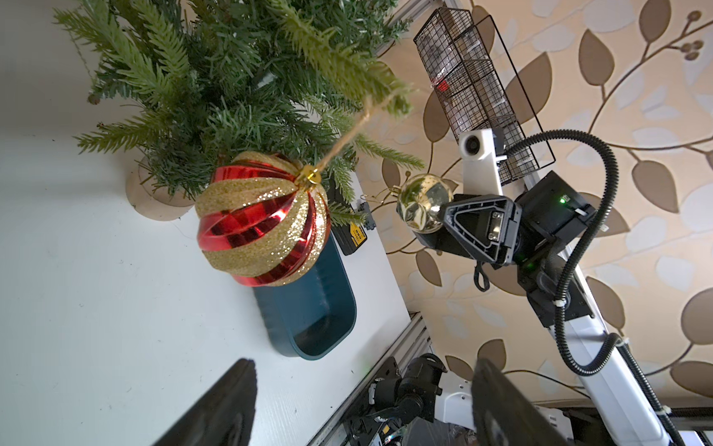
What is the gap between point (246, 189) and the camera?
14.7 cm

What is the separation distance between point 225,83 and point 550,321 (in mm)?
440

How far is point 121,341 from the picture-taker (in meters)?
0.316

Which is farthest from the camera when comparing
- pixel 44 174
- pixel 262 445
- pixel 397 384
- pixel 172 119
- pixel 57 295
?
pixel 397 384

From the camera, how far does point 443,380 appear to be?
1.642 ft

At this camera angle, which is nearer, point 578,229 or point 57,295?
point 57,295

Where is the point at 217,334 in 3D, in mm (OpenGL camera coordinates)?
(-190, -142, -393)

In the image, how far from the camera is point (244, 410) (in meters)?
0.087

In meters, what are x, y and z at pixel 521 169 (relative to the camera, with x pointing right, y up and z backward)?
(0.380, 0.116, -0.626)

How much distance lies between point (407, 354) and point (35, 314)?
663mm

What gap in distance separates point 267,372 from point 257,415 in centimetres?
5.1

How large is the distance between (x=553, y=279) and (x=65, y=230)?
0.565 m

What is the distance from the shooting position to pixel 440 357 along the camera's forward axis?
32.82 inches

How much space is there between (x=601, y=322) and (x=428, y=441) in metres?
0.495

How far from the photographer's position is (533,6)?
1.957 ft

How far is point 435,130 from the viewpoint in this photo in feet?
2.479

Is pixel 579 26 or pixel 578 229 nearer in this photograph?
pixel 578 229

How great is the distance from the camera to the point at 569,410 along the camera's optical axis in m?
0.451

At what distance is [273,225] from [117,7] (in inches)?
7.38

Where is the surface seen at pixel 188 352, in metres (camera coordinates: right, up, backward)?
(-0.209, -0.151, -0.360)

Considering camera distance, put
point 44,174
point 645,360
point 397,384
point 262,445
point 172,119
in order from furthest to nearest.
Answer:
point 645,360 > point 397,384 > point 262,445 > point 44,174 > point 172,119

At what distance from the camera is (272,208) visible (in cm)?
14.7

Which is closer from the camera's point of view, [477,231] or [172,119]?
[172,119]
